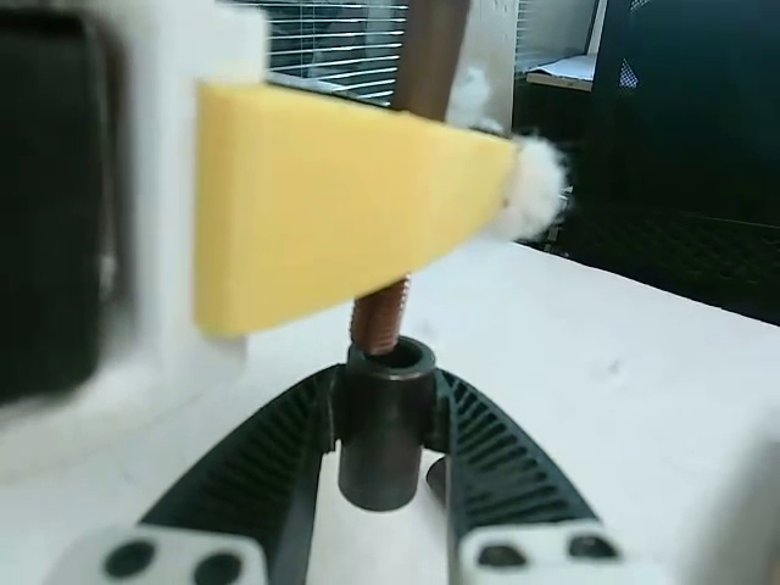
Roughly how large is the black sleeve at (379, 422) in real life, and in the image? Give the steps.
Real span: about 4.0 cm
Edges: (360, 508), (399, 338)
Span in the image = sqrt((399 - 360)^2 + (508 - 338)^2) = 174 px
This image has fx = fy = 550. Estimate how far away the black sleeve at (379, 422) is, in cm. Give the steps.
Distance = focal length * real span / span in the image = 550 * 4.0 / 174 = 12.6 cm
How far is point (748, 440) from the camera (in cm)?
29.8
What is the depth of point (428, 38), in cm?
8.2
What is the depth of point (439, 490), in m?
0.236
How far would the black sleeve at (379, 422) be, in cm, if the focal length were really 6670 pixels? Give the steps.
Distance = focal length * real span / span in the image = 6670 * 4.0 / 174 = 153.3 cm
